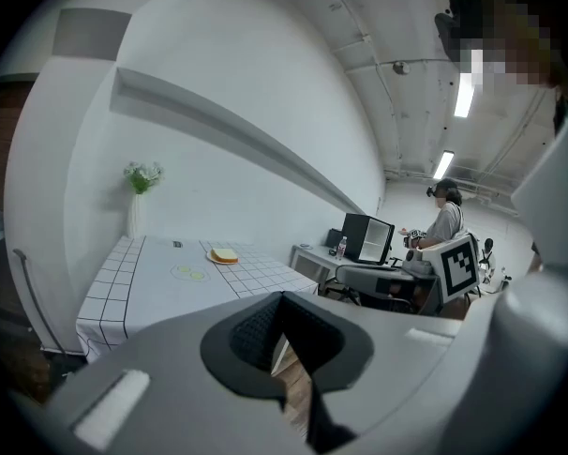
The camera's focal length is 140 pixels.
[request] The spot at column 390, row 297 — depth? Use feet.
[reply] 0.5 ft
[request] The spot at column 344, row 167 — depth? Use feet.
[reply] 4.9 ft
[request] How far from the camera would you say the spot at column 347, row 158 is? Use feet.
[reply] 5.0 ft
